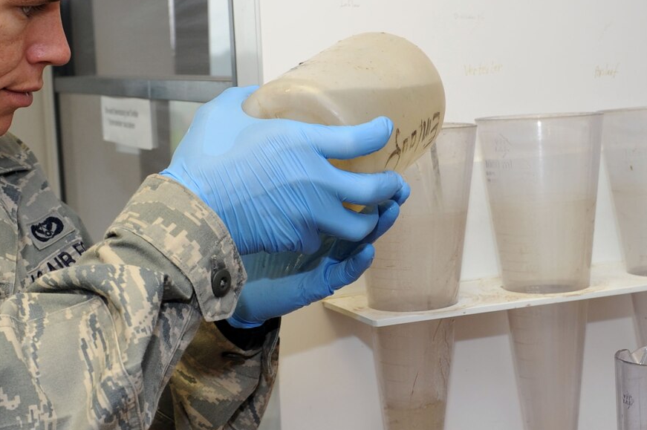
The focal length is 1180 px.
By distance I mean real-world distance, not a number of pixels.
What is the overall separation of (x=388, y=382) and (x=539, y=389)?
187 mm

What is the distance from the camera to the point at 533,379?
1363 mm

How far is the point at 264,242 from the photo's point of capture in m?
0.95

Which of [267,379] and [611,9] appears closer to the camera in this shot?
[267,379]

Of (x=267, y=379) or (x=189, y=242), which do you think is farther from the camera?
(x=267, y=379)

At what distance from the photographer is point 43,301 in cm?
84

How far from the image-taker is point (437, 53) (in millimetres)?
1321

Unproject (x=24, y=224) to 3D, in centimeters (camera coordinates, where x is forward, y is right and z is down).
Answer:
(118, -30, 1)

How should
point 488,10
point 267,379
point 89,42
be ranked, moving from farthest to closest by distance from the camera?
point 89,42 > point 488,10 > point 267,379

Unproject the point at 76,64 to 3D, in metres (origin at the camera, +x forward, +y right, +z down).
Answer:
(2.26, -0.47, -0.29)

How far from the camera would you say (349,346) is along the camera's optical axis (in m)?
1.31

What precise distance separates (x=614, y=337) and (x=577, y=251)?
198mm

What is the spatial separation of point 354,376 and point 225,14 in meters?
0.45

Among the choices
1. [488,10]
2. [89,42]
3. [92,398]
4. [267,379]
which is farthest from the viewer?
[89,42]

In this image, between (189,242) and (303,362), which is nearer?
(189,242)

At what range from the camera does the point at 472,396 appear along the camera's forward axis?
137 centimetres

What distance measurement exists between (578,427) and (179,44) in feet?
2.44

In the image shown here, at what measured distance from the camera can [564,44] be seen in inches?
54.3

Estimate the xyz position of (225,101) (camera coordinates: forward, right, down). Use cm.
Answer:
(101, -8, -10)

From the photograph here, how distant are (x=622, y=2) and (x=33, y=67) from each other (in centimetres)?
72

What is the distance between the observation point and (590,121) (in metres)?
1.28

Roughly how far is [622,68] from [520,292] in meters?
0.31

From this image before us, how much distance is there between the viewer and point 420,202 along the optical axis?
4.01ft
